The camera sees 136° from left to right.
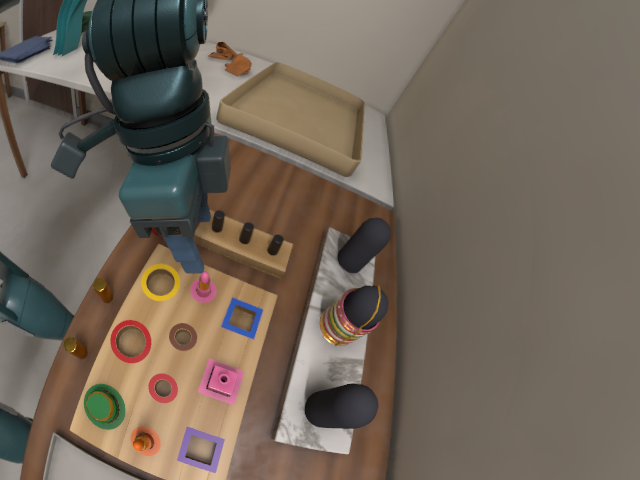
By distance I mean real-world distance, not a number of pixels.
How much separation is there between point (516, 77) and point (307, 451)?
748 mm

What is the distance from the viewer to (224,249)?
1.348ft

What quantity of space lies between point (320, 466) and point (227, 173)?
388 mm

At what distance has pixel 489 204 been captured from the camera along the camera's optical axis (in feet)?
1.258

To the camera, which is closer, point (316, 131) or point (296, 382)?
point (296, 382)

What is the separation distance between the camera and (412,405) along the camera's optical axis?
362 mm

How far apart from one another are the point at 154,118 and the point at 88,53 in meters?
0.069

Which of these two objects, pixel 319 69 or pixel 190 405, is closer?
pixel 190 405

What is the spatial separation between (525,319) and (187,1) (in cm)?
41.1

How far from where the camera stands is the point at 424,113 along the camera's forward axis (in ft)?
2.513

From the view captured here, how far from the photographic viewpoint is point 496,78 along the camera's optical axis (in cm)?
43.7

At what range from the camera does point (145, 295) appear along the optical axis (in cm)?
30.9

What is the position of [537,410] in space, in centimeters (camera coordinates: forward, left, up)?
(17.7, -22.8, -17.8)

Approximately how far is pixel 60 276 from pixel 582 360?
1595 mm

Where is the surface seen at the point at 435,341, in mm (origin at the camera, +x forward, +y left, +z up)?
(387, -186, -163)

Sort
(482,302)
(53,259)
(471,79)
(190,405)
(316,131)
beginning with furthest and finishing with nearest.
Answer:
(53,259) > (316,131) > (471,79) > (482,302) > (190,405)

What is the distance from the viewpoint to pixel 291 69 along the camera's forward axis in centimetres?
93.9

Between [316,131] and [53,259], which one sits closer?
[316,131]

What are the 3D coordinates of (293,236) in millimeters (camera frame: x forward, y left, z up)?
(513, 50, 7)

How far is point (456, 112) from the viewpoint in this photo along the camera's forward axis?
574 millimetres

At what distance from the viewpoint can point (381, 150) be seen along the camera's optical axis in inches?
35.56

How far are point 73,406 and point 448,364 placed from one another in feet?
1.724

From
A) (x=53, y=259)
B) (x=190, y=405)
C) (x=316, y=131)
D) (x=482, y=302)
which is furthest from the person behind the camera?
(x=53, y=259)
